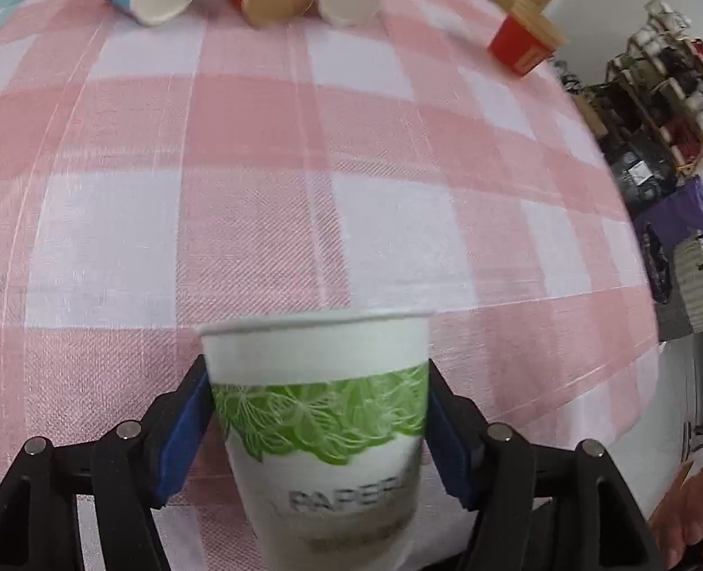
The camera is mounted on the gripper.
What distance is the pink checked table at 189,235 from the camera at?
Seen from the camera, the pink checked table at 189,235 lies at a depth of 142 millimeters.
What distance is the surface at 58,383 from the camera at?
Seen from the camera, the surface at 58,383 lies at a depth of 101 millimeters.
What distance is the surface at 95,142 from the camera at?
Seen from the camera, the surface at 95,142 lies at a depth of 134 millimeters.
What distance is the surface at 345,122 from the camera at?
Seen from the camera, the surface at 345,122 lies at a depth of 196 millimeters.
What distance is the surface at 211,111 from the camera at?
Seen from the camera, the surface at 211,111 lies at a depth of 165 millimeters.
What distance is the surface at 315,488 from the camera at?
Seen from the camera, the surface at 315,488 lies at a depth of 73 millimeters.
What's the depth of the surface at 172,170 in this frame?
From the lens, the surface at 172,170 is about 147 millimeters away.
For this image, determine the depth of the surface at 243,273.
The surface at 243,273 is at a depth of 147 millimeters.
